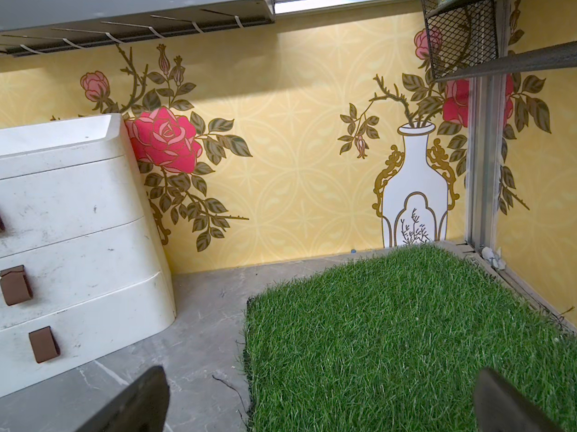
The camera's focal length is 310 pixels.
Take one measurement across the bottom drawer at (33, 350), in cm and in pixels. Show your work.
Physical size ≈ 7.4 cm
Edges: (23, 322), (43, 379)
Size in pixels = sqrt((43 - 23)^2 + (379 - 322)^2) = 60 px
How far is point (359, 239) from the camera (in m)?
0.606
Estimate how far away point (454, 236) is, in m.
0.625
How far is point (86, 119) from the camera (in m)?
0.483
